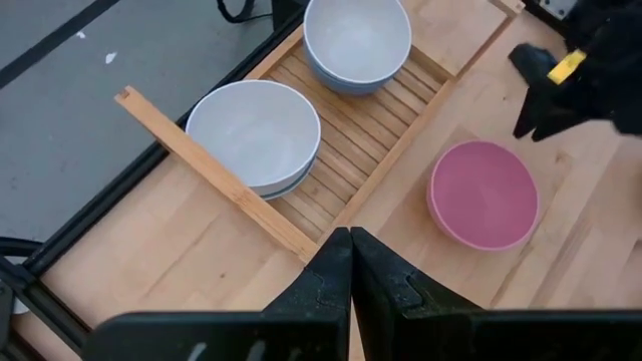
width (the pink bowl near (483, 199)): 14.4cm.
